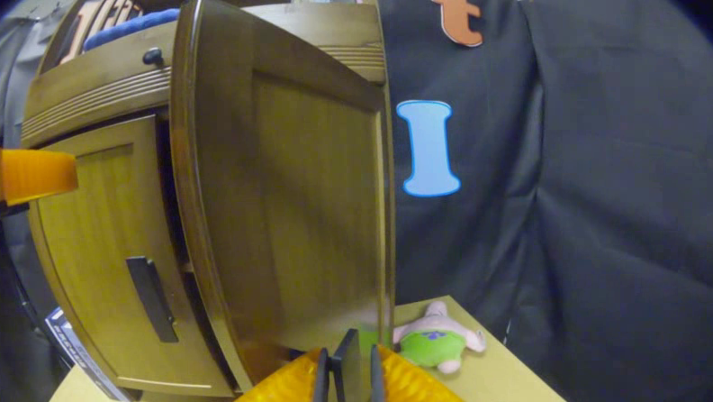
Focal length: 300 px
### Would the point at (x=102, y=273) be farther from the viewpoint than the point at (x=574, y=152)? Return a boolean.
False

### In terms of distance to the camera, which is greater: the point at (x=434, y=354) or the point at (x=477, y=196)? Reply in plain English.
The point at (x=477, y=196) is more distant.

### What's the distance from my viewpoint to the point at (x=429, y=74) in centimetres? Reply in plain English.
About 76 cm from the camera.

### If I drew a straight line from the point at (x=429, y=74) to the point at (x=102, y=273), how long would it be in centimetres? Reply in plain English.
The distance is about 92 cm.

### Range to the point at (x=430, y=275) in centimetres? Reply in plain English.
Around 87 cm.

